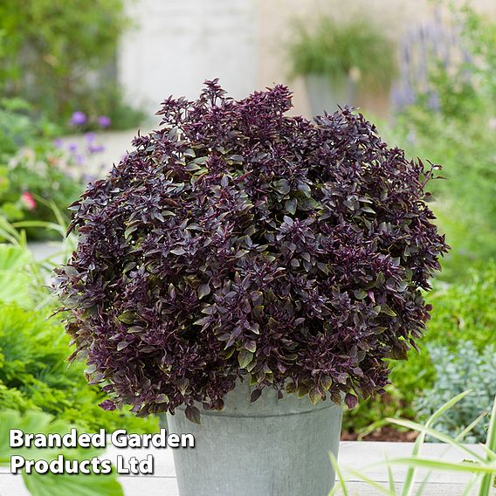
- breadth of the basil plant in pot at (251,283) (cm): 37
